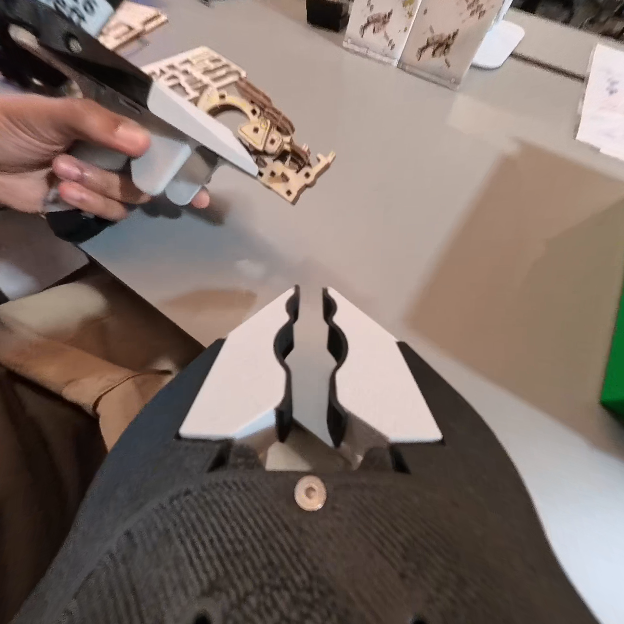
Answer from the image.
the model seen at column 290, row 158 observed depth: 0.161 metres
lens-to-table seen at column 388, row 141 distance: 0.289 metres
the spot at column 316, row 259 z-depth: 0.219 metres
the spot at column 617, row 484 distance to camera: 0.158 metres
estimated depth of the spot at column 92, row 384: 0.191 metres
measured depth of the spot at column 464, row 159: 0.282 metres
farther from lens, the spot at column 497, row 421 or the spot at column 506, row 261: the spot at column 506, row 261
